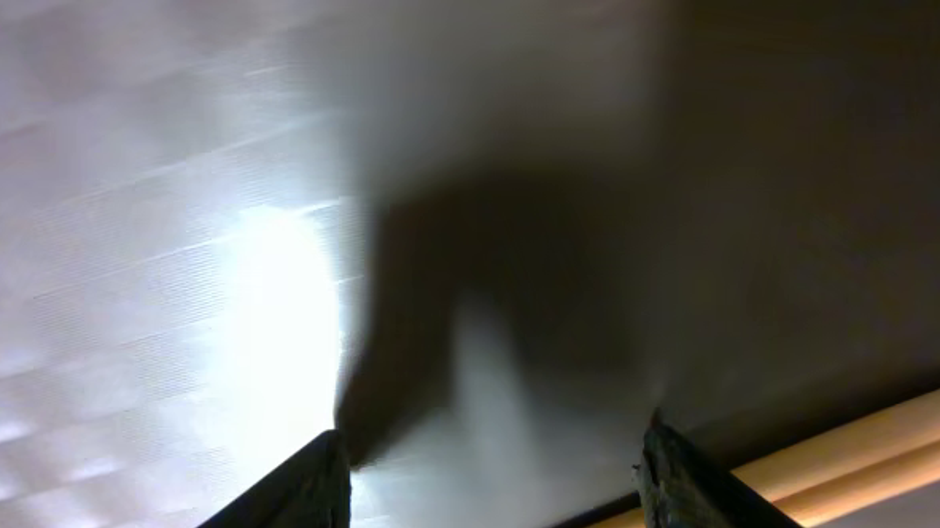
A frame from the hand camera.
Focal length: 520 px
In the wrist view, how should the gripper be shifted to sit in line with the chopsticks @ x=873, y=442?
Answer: right by 0.07 m; up by 0.01 m
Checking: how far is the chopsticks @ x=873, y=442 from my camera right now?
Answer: 0.09 m
